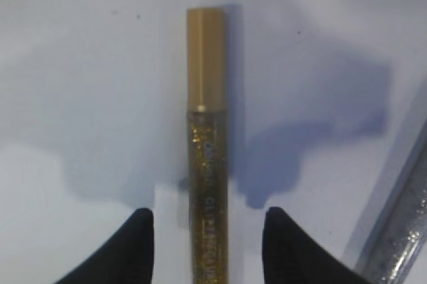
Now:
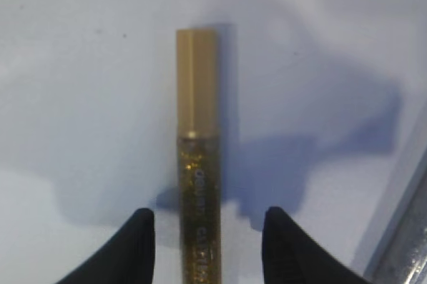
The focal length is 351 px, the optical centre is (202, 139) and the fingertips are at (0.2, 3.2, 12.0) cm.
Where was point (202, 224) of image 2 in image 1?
[210, 194]
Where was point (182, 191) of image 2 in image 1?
[191, 163]
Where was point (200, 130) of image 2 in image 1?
[209, 104]
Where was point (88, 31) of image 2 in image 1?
[102, 13]
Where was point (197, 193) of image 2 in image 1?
[206, 165]
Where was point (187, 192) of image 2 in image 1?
[196, 164]
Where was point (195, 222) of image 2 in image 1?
[204, 193]
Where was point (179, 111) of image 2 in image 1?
[189, 87]
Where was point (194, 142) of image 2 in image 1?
[203, 115]
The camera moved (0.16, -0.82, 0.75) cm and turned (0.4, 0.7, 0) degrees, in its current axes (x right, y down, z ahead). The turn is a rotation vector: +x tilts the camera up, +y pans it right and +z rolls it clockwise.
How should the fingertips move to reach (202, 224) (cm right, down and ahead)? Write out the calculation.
In image 1: (210, 194)
Lens distortion: small
Without the rotation = (210, 194) rotated by (-0.4, -0.7, 0) degrees = (206, 197)
Shift in y = 197 − 224 = -27 px
Pixels from centre = 197 − 139 = 58 px
Depth = (focal length × move down − pixels from centre × move ahead) / shift = (351 × (-0.82) − 58 × 0.75) / (-27) = (-287.82 − 43.5) / (-27) = -331.32 / (-27) = 12.3 cm
Right of the camera = (x − centre x) × depth / focal length = (202 − 202) × 12.3 / 351 = 0.0 cm
Down from the camera = (y − centre y) × depth / focal length = (224 − 139) × 12.3 / 351 = 3.0 cm
Offset = (right, down, depth) − fingertips = (0.0, 3.0, 12.3) − (0.2, 3.2, 12.0) = (-0.2, -0.2, 0.3) cm
Between the fingers? yes
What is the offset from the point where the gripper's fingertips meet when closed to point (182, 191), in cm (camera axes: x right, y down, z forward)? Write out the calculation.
In image 1: (191, 163)
Lens distortion: small
Without the rotation = (191, 163) rotated by (-0.4, -0.7, 0) degrees = (187, 165)
Shift in y = 165 − 191 = -26 px
Pixels from centre = 165 − 139 = 26 px
Depth = (focal length × move down − pixels from centre × move ahead) / shift = (351 × (-0.82) − 26 × 0.75) / (-26) = (-287.82 − 19.5) / (-26) = -307.32 / (-26) = 11.8 cm
Right of the camera = (x − centre x) × depth / focal length = (182 − 202) × 11.8 / 351 = -0.7 cm
Down from the camera = (y − centre y) × depth / focal length = (191 − 139) × 11.8 / 351 = 1.7 cm
Offset = (right, down, depth) − fingertips = (-0.7, 1.7, 11.8) − (0.2, 3.2, 12.0) = (-0.9, -1.5, -0.2) cm
Between the fingers? maybe
